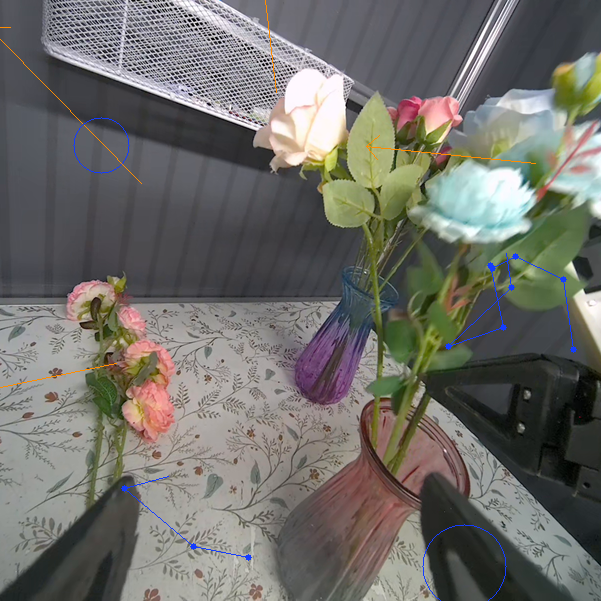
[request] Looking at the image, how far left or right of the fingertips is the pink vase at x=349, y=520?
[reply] Something like 6.5 centimetres to the right.
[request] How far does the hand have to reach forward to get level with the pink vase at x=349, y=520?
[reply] Roughly 12.4 centimetres ahead of the tips.
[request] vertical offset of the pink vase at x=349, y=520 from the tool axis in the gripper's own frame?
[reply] Roughly 20.9 centimetres down.
